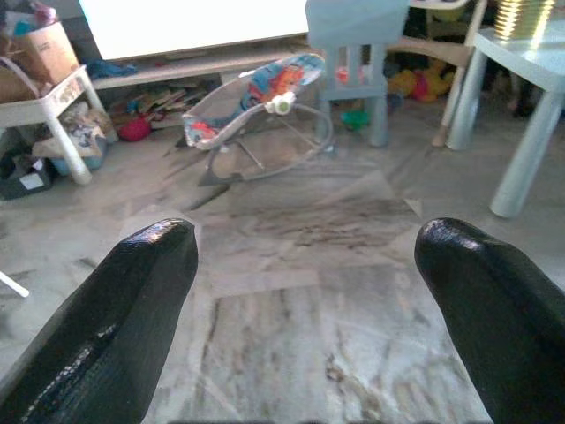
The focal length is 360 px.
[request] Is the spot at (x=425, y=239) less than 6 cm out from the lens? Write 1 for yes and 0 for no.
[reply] 0
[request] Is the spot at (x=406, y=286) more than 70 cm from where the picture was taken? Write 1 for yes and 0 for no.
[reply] 1
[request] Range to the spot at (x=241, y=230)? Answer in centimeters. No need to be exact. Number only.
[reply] 126
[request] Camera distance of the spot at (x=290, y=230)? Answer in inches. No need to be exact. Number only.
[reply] 49
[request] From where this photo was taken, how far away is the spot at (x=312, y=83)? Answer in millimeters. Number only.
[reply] 1456
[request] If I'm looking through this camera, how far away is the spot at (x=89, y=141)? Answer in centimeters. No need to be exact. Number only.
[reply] 164
